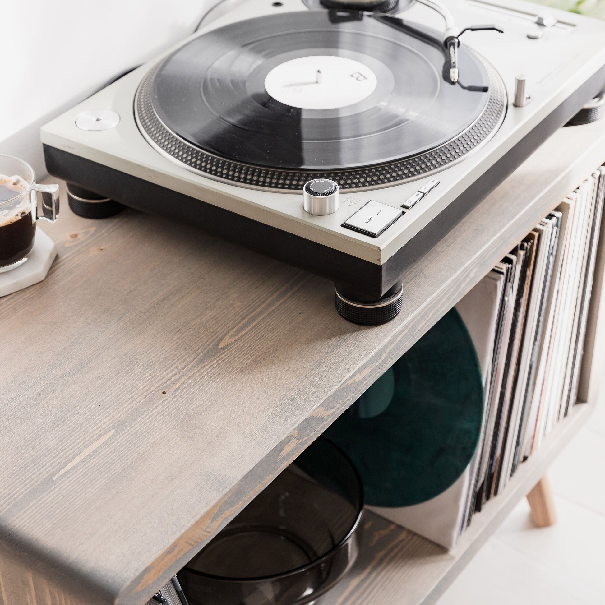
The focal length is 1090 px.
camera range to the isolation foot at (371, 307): 87 centimetres.
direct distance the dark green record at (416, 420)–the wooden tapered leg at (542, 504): 31 centimetres.
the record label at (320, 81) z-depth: 96 centimetres.
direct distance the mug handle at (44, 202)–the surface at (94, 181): 5 centimetres.
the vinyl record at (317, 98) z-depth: 94 centimetres.
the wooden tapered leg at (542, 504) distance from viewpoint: 138 centimetres.
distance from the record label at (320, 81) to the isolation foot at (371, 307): 22 centimetres.
